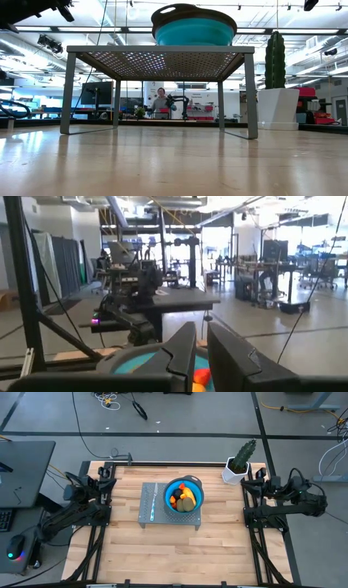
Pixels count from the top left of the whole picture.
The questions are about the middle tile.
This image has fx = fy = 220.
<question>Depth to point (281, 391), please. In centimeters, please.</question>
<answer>4 cm</answer>
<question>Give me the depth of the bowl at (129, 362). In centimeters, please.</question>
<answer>40 cm</answer>
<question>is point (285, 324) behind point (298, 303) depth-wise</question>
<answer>No</answer>
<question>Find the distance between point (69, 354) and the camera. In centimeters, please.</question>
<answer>94 cm</answer>
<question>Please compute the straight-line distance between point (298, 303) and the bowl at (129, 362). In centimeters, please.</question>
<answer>463 cm</answer>
